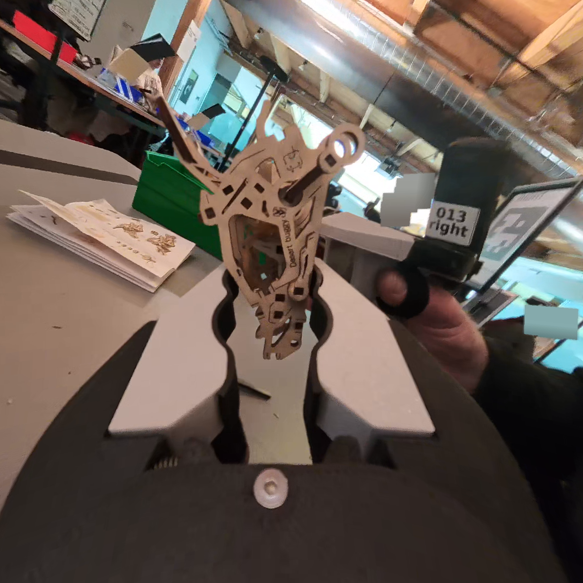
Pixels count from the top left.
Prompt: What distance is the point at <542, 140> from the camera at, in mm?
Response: Roughly 3350 millimeters.

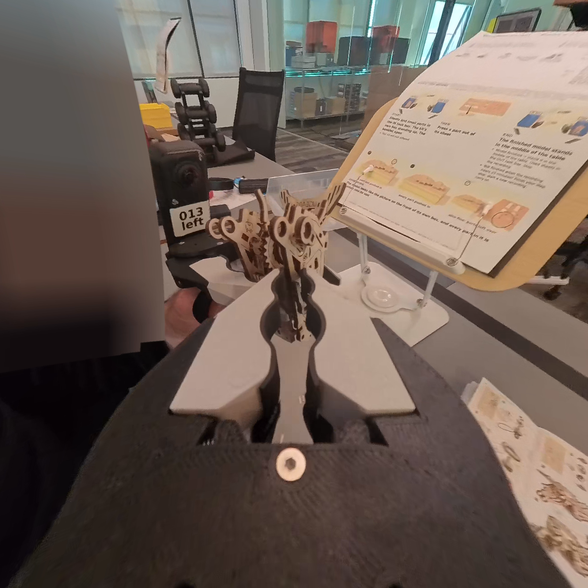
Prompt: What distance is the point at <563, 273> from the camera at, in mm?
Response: Roughly 1419 millimeters.

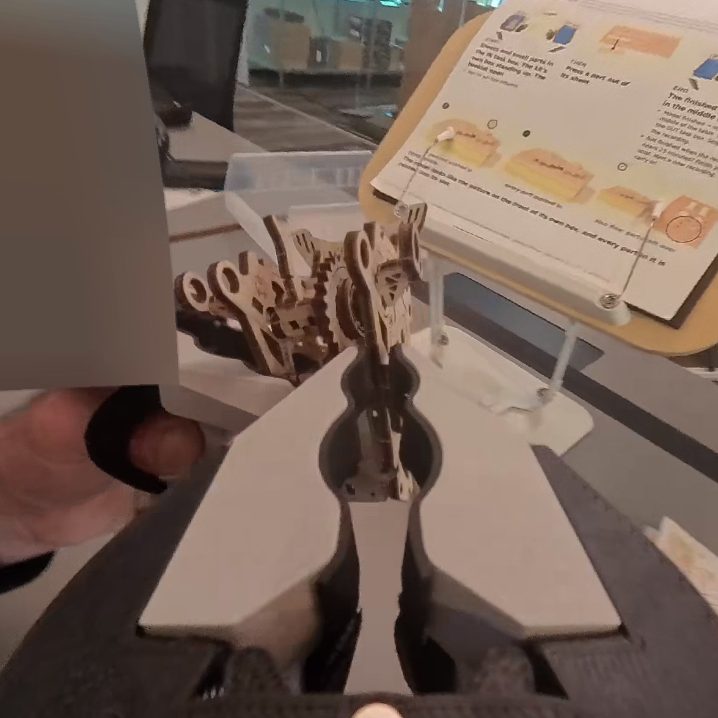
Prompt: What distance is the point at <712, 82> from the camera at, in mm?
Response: Roughly 381 millimeters.

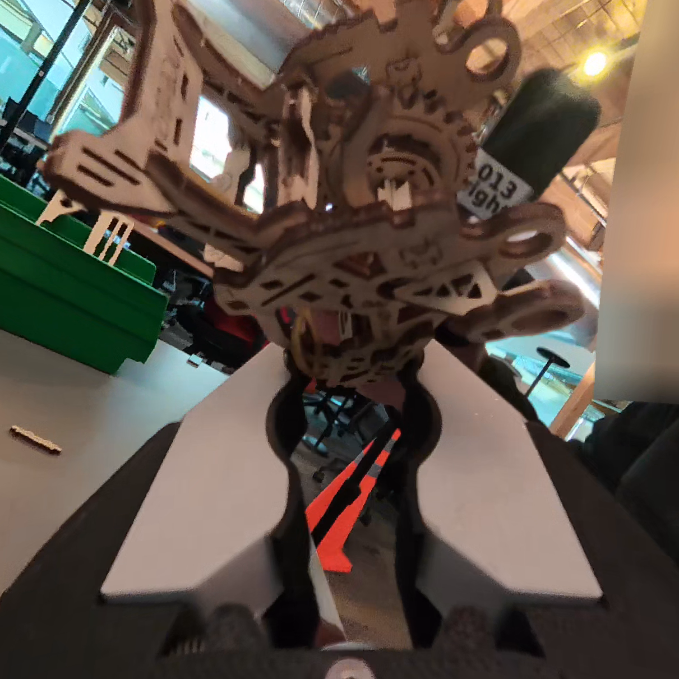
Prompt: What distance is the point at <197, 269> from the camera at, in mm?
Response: Roughly 1743 millimeters.

